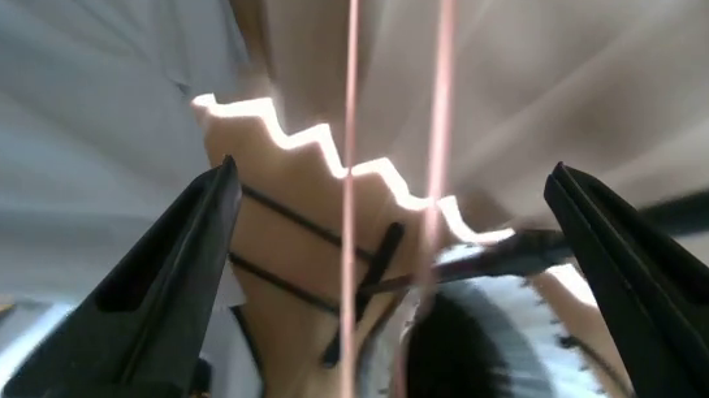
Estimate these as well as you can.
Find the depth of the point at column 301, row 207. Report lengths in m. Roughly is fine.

1.07

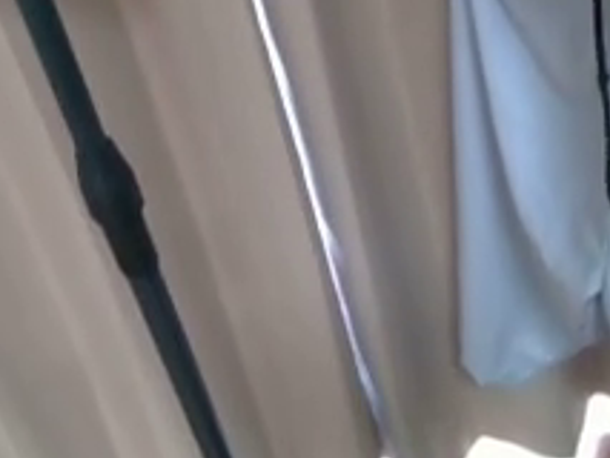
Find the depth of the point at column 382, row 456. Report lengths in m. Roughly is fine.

1.22

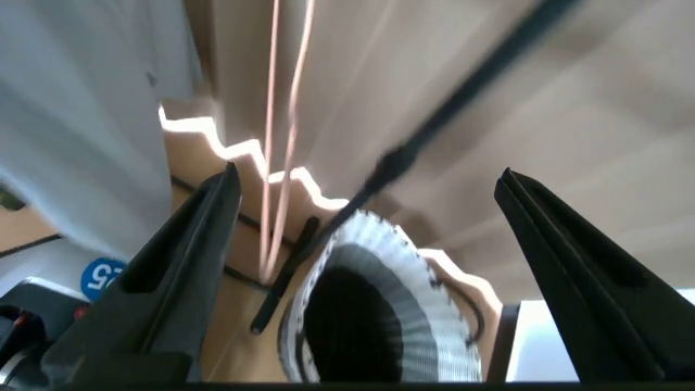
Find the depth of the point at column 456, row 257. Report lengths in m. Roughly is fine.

1.22

